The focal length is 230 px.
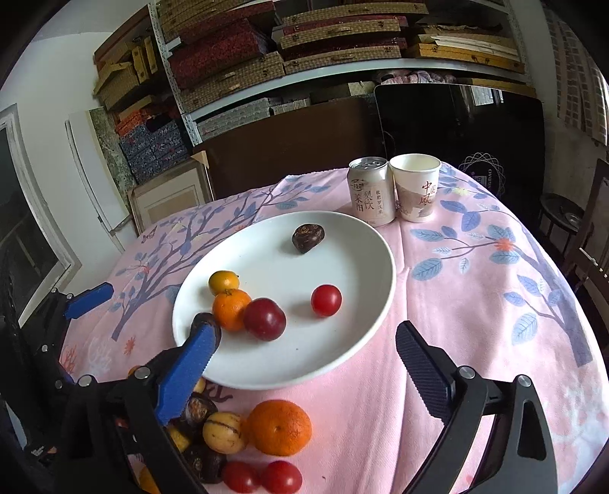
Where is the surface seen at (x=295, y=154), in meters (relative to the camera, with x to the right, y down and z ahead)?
(-0.053, -0.486, 1.013)

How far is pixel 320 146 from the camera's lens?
0.97 m

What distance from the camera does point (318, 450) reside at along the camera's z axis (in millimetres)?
133

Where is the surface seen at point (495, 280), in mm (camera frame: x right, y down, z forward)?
(196, 22, 185)

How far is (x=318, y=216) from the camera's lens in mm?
326

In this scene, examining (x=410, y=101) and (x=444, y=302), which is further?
(x=410, y=101)

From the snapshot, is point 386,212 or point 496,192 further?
point 496,192

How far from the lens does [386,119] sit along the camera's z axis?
802 millimetres

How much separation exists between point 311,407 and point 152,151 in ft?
5.11

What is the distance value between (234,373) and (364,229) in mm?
212

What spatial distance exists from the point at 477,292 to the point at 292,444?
0.701 feet

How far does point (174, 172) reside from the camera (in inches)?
42.10

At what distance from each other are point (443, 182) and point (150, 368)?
1.506 ft

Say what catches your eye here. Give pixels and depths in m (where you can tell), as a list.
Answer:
- drink can [371,192]: 0.288 m
- white plate [342,342]
- red plum [264,318]: 0.196 m
- paper cup [415,187]: 0.267 m
- large orange [279,426]: 0.126 m
- yellow fruit [223,282]: 0.258 m

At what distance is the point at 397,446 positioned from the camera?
0.389ft

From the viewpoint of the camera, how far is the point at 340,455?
0.414ft

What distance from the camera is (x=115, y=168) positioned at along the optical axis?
1.06 meters

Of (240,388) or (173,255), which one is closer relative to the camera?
(240,388)
